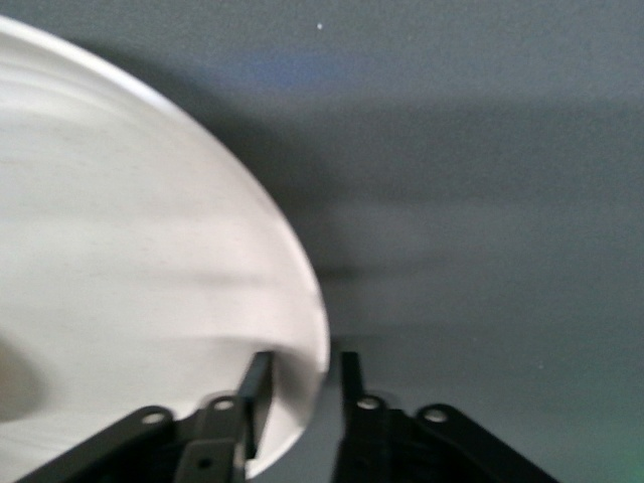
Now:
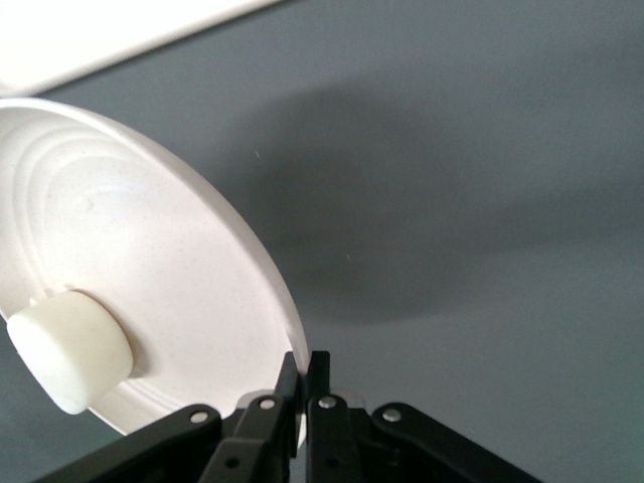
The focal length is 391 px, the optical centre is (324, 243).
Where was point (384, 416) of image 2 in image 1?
on the gripper
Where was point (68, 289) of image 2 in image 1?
out of view
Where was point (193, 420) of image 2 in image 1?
on the gripper
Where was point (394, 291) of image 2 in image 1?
[425, 173]
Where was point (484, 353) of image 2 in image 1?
[552, 355]
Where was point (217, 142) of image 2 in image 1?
out of view
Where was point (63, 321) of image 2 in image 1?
out of view
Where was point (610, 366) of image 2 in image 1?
out of view
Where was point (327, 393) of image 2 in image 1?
on the gripper
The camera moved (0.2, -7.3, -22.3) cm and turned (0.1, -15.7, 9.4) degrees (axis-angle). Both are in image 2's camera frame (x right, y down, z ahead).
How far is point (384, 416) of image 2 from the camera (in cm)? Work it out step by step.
In image 1: it moves with the camera, so can't triangulate
Depth ≈ 10.9 cm
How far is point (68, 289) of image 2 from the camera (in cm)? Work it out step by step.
In image 1: out of view, so can't triangulate
Depth ≈ 19.2 cm
